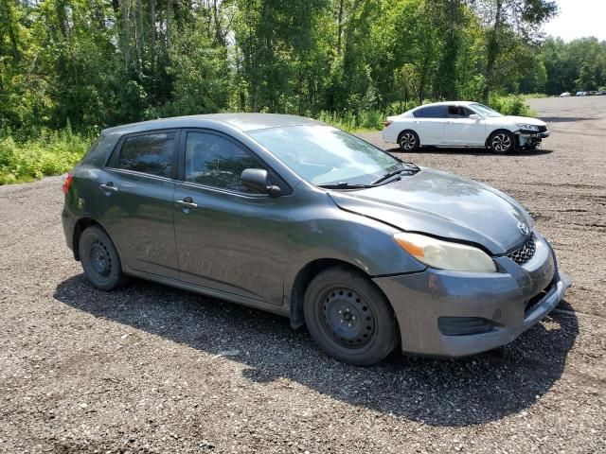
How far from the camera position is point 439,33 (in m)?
33.3

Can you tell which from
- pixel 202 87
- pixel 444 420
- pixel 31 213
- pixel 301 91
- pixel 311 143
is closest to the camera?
pixel 444 420

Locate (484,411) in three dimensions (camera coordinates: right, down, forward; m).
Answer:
(1.09, 1.12, 3.16)

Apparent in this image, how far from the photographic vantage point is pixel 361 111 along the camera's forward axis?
29.9 metres

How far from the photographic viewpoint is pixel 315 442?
9.69 ft

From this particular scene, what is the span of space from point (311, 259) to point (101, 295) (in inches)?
107

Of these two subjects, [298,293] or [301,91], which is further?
[301,91]

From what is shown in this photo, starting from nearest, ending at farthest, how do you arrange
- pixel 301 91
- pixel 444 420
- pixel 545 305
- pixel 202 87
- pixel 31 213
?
pixel 444 420, pixel 545 305, pixel 31 213, pixel 202 87, pixel 301 91

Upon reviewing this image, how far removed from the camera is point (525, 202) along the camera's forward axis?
8703 millimetres

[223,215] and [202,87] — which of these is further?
[202,87]

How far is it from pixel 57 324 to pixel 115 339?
2.39 feet

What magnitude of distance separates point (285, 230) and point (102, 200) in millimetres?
2258

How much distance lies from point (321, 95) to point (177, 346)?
2951 cm

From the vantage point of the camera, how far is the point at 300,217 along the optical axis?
3.81 meters

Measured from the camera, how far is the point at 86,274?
5.57 m

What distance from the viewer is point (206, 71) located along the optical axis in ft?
67.2

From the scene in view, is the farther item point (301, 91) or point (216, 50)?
point (301, 91)

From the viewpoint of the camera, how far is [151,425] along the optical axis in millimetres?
3178

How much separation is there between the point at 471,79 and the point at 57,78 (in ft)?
84.6

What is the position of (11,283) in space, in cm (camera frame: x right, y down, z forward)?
(-327, 63, 588)

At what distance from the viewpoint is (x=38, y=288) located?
5707 millimetres

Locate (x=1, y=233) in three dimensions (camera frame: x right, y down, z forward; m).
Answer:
(-4.83, 0.10, 8.38)

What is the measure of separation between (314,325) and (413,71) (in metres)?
34.5
